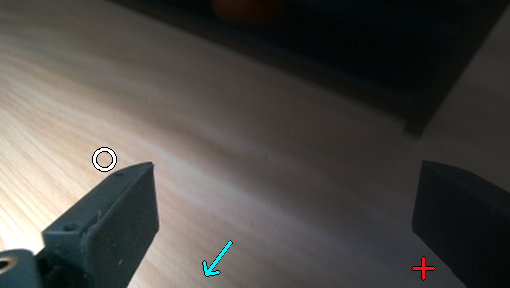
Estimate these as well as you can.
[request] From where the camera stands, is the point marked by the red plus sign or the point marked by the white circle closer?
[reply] The point marked by the red plus sign
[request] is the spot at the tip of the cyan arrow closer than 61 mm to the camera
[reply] No
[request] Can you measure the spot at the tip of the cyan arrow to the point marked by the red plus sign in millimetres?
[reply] Around 93 mm
